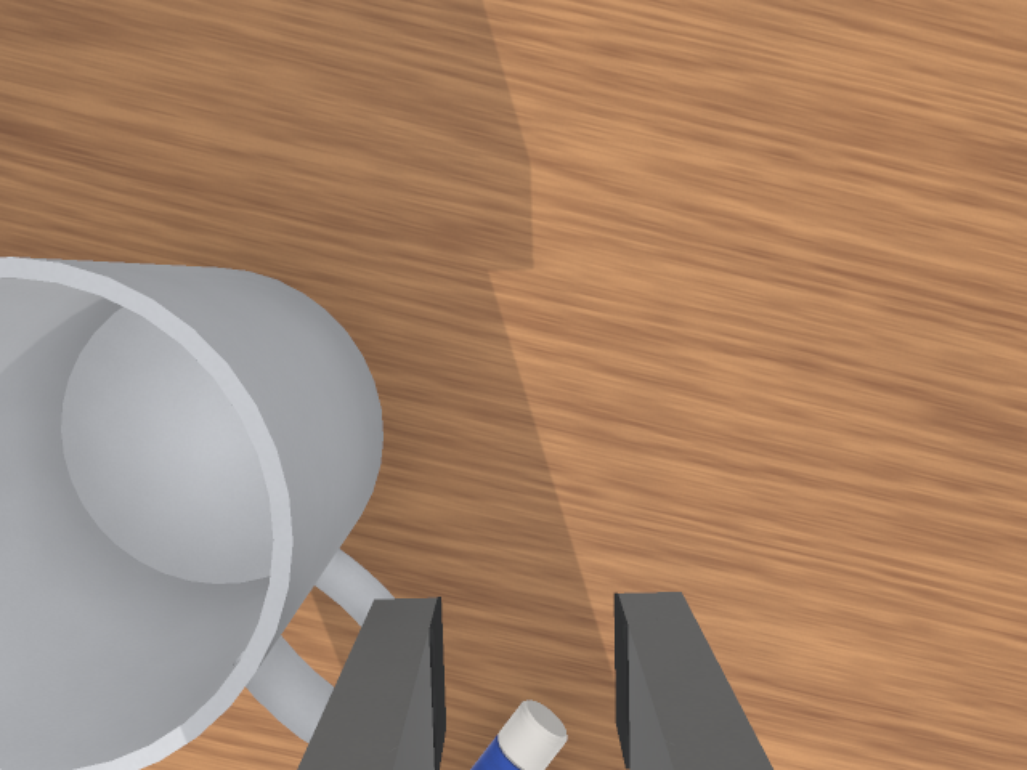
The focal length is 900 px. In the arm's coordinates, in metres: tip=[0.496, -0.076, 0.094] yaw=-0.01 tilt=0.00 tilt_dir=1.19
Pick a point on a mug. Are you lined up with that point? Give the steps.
Mug: pixel (169, 502)
Where the gripper would land: (525, 533)
Offset right in the image ≈ -0.090 m
Offset up in the image ≈ 0.011 m
Image right, in the arm's axes = (cos(yaw), sin(yaw)) = (cos(-0.01), sin(-0.01)) = (1.000, -0.010)
Image up, in the arm's axes = (-sin(yaw), cos(yaw)) = (0.010, 1.000)
Move = offset right × image right + offset up × image up = -0.090 × (1.000, -0.010) + 0.011 × (0.010, 1.000) = (-0.090, 0.012) m
New position = tip + move = (0.496, -0.076) + (-0.090, 0.012) = (0.406, -0.064) m
Distance to move = √((-0.090)² + 0.012²) = 0.091 m
Lined up (within 0.02 m)? 0.091 ≥ 0.02, so no
